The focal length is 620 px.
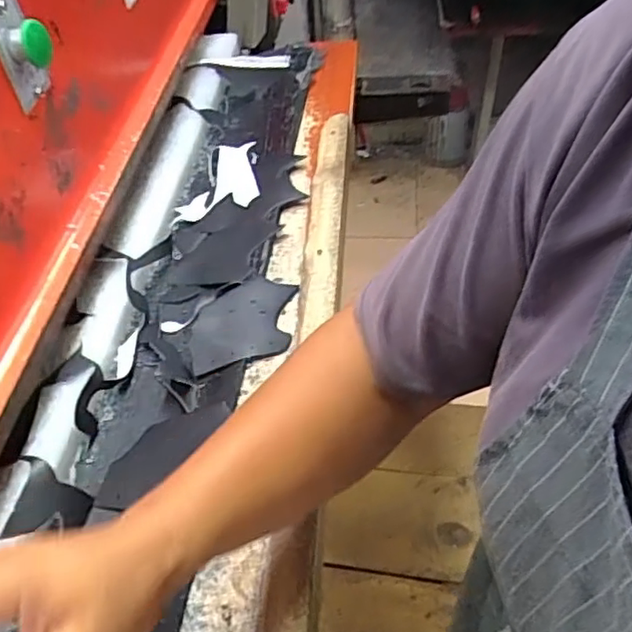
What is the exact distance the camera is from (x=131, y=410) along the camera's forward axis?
0.61m

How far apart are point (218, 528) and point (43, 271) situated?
1.203 feet

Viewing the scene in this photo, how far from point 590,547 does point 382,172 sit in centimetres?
225.9

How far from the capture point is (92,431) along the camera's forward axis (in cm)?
58.5

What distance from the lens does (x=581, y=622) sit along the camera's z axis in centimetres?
24.2

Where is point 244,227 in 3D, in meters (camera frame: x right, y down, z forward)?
(-0.085, -0.105, 0.740)

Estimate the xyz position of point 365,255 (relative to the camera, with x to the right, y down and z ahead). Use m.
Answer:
(0.175, -0.213, 2.187)

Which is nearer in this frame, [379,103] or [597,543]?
[597,543]

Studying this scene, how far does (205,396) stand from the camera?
0.59m

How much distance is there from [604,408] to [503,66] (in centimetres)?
197.9

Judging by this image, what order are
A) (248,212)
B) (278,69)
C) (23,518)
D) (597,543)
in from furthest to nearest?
1. (278,69)
2. (248,212)
3. (23,518)
4. (597,543)

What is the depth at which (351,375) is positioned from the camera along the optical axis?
0.39 m

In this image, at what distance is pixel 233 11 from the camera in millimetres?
1219

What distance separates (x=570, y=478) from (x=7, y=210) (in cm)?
49.8

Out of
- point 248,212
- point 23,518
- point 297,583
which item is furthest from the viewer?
point 248,212

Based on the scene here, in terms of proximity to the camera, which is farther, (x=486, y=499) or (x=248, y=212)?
(x=248, y=212)

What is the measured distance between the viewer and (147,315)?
675 millimetres

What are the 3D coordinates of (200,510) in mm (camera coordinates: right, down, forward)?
(-62, 103, 332)

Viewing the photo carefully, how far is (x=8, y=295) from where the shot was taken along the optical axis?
54.7cm

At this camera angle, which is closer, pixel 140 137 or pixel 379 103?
pixel 140 137

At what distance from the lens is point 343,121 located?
0.82 metres

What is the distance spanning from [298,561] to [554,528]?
0.22 meters

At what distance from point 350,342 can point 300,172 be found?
456mm
